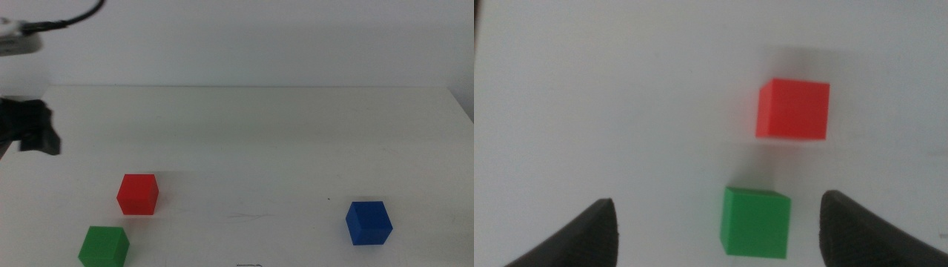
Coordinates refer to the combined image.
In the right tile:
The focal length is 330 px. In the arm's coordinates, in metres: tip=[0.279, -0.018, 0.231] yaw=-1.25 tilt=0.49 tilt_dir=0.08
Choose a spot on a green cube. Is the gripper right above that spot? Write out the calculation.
Green cube: pixel (755, 222)
Where the gripper would land: (690, 189)
Error right in the picture ~ 0.048 m
Error up in the picture ~ -0.024 m
Picture right, in the arm's axes = (cos(yaw), sin(yaw)) = (cos(-1.25), sin(-1.25)) = (0.315, -0.949)
Picture up, in the arm's axes = (-sin(yaw), cos(yaw)) = (0.949, 0.315)
Move = error right * picture right + error up * picture up = 0.048 * (0.315, -0.949) + (-0.024) * (0.949, 0.315) = (-0.008, -0.053) m
New position = tip + move = (0.279, -0.018) + (-0.008, -0.053) = (0.271, -0.071) m
Length of the move = sqrt((-0.008)**2 + (-0.053)**2) = 0.054 m
Lined up (within 0.02 m)? 0.054 >= 0.02, so no
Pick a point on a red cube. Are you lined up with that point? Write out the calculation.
Red cube: pixel (792, 108)
Where the gripper would land: (690, 189)
Error right in the picture ~ 0.084 m
Error up in the picture ~ 0.068 m
Picture right, in the arm's axes = (cos(yaw), sin(yaw)) = (cos(-1.25), sin(-1.25)) = (0.315, -0.949)
Picture up, in the arm's axes = (-sin(yaw), cos(yaw)) = (0.949, 0.315)
Move = error right * picture right + error up * picture up = 0.084 * (0.315, -0.949) + 0.068 * (0.949, 0.315) = (0.091, -0.058) m
New position = tip + move = (0.279, -0.018) + (0.091, -0.058) = (0.370, -0.076) m
Length of the move = sqrt(0.091**2 + (-0.058)**2) = 0.108 m
Lined up (within 0.02 m)? 0.108 >= 0.02, so no
